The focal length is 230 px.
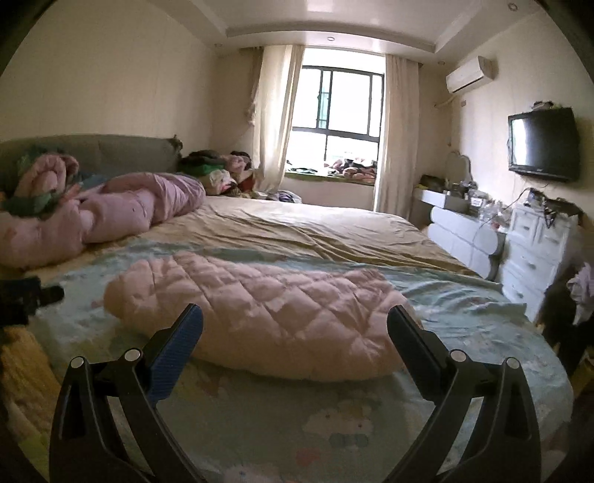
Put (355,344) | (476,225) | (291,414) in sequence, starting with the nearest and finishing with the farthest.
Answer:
1. (291,414)
2. (355,344)
3. (476,225)

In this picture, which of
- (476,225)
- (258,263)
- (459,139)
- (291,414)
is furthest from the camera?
(459,139)

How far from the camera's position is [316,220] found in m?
1.330

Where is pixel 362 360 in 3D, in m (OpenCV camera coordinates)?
(0.096, 0.167, 0.284)

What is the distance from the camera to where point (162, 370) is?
6.5cm

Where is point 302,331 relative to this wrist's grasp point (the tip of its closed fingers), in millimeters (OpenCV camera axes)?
(10, 92, 190)

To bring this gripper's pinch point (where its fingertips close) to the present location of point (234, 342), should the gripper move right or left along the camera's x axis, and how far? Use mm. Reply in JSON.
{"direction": "left", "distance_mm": 91}

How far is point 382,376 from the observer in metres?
0.321

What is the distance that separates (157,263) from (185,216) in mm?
944

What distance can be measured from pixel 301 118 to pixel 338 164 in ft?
3.383

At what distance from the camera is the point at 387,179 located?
2.597 m

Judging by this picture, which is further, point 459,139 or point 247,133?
point 247,133

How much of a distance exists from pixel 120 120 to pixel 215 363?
2.121 m

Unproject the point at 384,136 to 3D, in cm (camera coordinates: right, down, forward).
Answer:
(111.8, -134.0, 248.5)

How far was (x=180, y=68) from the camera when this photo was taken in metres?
1.789

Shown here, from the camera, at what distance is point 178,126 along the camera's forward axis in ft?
6.988

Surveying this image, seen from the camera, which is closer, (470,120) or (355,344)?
(355,344)

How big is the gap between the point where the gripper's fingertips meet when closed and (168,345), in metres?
0.076

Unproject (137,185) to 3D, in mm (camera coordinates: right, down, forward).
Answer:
(-822, -304, 951)

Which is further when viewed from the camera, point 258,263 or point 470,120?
point 470,120

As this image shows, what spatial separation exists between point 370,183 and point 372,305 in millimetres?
2684

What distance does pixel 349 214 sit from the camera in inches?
62.64

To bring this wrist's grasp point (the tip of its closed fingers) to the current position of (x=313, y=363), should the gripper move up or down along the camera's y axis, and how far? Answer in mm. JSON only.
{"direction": "down", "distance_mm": 135}

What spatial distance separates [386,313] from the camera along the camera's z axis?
34.9 centimetres

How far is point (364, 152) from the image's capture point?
3230 mm

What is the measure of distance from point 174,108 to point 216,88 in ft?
3.250

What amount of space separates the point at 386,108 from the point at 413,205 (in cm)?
131.0
